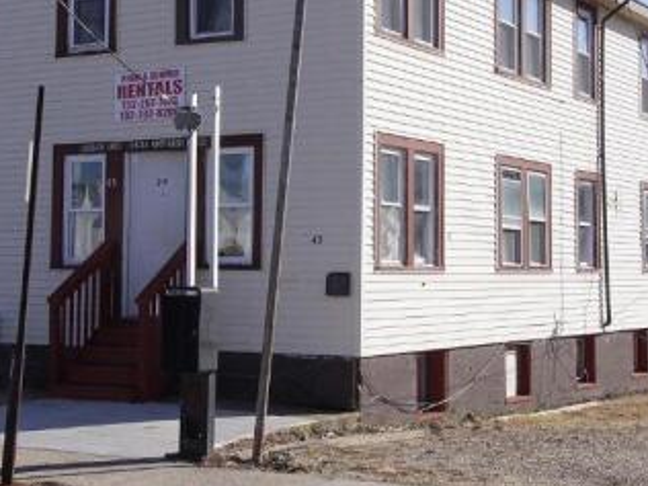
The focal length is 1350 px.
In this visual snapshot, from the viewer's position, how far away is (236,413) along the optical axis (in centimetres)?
1581

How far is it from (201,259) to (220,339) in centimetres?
105

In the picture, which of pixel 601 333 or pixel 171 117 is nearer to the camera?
pixel 171 117

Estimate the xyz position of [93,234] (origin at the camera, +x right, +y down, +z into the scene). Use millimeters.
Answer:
(-3085, -112, 18148)

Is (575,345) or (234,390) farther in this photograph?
(575,345)

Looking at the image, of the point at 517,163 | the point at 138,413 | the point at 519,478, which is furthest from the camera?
the point at 517,163

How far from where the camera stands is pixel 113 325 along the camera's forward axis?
57.9ft

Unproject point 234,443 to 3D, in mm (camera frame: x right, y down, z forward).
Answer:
(-882, 1986, 13513)

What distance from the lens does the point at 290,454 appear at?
13306 mm

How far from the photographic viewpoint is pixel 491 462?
13.2 m

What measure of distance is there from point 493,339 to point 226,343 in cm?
445

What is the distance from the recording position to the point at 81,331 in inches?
687

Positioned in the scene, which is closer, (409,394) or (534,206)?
(409,394)

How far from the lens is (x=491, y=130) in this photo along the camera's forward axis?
19.4 metres

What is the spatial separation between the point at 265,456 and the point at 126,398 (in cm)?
407

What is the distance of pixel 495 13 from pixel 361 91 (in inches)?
174

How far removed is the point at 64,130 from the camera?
18242 millimetres

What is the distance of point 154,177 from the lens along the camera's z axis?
57.8 feet

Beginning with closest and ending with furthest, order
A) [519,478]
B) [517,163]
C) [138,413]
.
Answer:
1. [519,478]
2. [138,413]
3. [517,163]

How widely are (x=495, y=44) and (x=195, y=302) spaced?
8.69m

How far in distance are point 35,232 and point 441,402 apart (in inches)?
232

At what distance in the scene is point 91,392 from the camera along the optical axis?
16925 millimetres

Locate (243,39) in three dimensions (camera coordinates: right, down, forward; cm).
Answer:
(-101, -254, 1685)
